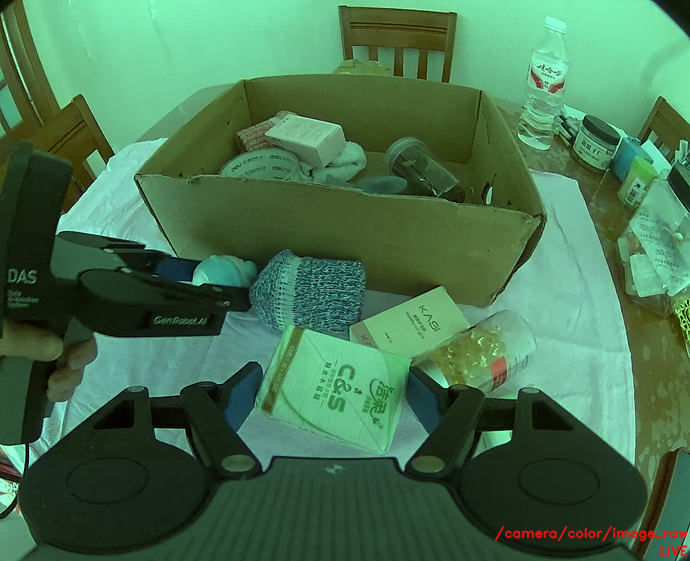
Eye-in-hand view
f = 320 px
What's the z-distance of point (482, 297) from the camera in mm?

236 millimetres

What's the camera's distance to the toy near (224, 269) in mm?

230 millimetres

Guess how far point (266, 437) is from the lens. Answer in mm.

202 millimetres

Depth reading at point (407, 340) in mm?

210 millimetres

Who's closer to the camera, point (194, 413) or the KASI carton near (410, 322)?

point (194, 413)

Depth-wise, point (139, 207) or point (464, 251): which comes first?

point (464, 251)

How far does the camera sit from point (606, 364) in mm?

203 millimetres

